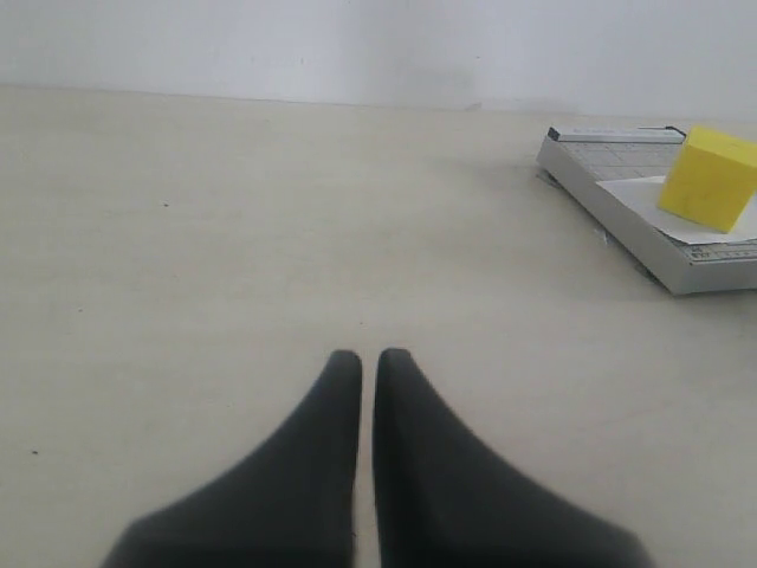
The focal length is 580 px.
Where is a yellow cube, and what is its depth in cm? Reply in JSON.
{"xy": [711, 184], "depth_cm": 48.8}
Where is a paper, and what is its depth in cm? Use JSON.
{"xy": [636, 194], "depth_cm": 53.4}
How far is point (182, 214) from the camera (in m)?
0.449
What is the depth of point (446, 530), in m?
0.055
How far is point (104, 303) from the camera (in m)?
0.362
